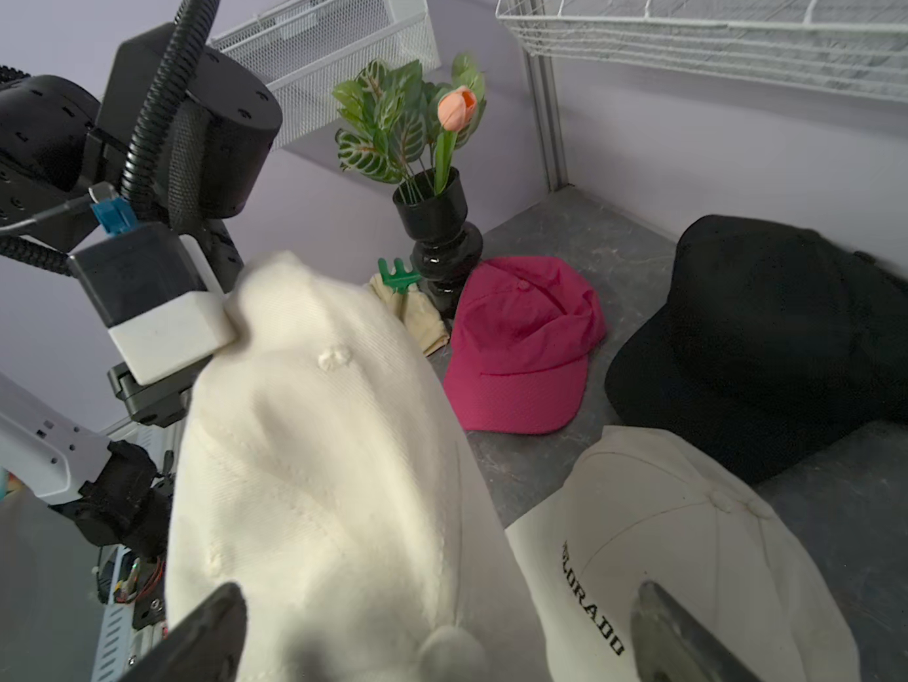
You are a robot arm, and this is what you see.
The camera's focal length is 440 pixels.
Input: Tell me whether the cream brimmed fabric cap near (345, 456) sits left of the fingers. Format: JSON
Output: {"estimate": true}
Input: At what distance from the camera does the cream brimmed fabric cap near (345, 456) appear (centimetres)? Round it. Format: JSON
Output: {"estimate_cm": 11}
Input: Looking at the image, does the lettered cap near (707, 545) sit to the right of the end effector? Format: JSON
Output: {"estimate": true}
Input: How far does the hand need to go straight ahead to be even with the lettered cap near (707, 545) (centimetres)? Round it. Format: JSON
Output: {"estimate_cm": 13}
